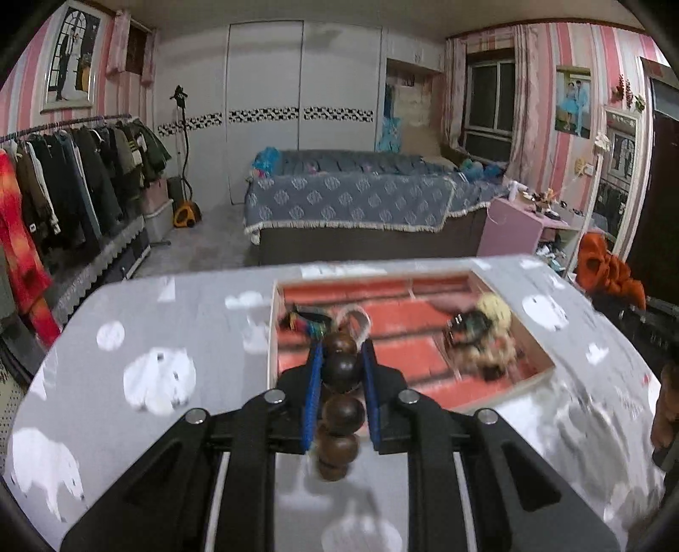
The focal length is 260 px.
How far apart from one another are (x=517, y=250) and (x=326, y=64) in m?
2.982

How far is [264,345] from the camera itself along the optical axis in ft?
1.017

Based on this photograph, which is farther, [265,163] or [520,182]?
[265,163]

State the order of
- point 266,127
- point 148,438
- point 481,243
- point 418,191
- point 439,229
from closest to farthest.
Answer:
point 148,438
point 418,191
point 439,229
point 481,243
point 266,127

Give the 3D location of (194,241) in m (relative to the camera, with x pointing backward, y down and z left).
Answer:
(-2.291, -0.371, 1.446)

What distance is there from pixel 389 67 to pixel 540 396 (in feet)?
12.954

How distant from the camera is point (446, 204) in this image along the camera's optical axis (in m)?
1.596

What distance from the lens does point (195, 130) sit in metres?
2.515

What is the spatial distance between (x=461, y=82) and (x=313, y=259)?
118.50 inches

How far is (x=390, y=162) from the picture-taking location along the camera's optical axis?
279.3 cm

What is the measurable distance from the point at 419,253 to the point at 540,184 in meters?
1.532

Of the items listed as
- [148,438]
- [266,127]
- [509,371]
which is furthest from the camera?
[266,127]

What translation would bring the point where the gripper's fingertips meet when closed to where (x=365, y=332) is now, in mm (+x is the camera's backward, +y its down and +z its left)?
(-177, 30, -30)

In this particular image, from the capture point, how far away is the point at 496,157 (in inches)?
95.57

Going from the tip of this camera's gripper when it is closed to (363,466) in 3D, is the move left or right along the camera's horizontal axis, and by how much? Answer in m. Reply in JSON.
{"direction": "right", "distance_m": 0.021}

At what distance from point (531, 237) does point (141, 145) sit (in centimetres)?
303.7

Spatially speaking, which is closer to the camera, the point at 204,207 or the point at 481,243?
the point at 481,243

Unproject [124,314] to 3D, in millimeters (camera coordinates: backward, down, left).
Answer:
(-315, 59, 349)

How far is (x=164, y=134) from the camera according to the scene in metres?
2.387

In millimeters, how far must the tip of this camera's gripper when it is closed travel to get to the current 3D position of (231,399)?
182

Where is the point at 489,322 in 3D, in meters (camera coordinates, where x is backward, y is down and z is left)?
(-0.294, 0.057, -0.193)

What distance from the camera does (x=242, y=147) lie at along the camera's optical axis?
281.3 centimetres

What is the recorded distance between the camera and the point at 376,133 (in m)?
3.083

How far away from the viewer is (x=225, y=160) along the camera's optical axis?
2834 millimetres

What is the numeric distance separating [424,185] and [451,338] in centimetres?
141.2

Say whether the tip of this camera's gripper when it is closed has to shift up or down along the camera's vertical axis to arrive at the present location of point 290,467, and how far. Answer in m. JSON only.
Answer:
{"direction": "down", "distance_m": 0.131}

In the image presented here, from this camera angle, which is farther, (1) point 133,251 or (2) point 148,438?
(1) point 133,251
